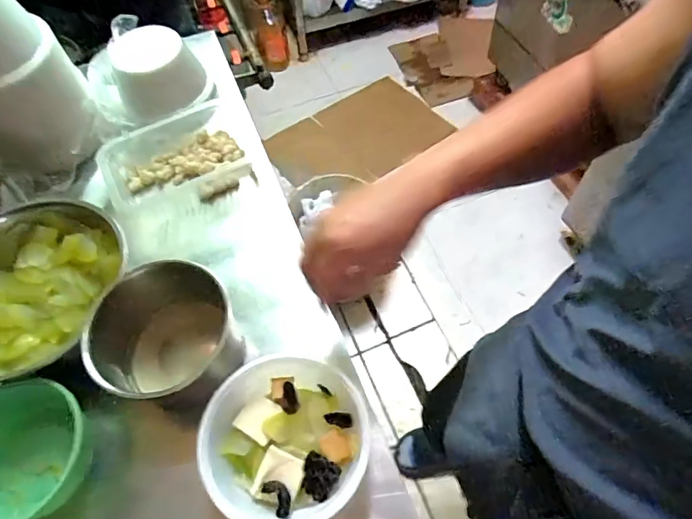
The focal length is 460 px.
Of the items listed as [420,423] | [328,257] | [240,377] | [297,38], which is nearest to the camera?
[328,257]

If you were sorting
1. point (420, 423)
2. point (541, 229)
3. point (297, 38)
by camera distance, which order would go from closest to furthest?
point (420, 423)
point (541, 229)
point (297, 38)

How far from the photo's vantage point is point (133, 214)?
2.181 ft

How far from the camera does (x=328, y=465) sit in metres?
0.46

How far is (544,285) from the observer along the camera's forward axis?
1600mm

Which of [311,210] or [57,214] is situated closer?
[57,214]

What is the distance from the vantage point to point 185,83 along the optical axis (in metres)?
0.77

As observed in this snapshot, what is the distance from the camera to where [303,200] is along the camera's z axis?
1361 millimetres

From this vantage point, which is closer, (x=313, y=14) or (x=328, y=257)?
(x=328, y=257)

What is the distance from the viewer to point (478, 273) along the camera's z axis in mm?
1612

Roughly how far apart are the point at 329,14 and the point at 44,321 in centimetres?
200.0

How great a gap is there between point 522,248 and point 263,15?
4.797 feet

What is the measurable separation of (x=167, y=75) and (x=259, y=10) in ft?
4.79

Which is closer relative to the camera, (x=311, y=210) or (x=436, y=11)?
(x=311, y=210)

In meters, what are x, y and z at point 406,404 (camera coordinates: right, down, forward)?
(0.183, 0.436, 1.387)

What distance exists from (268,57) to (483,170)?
189.9cm

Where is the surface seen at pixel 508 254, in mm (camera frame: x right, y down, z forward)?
(576, -16, 1622)

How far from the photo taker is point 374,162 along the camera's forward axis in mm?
2247

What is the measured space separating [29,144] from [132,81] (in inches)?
6.85

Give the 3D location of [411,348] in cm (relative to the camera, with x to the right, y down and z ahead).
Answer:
(21.2, 28.8, 148.3)

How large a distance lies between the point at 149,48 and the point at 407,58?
1.81m

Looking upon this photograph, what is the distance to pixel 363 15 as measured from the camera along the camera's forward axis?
2.20 meters

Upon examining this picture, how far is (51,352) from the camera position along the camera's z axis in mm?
568
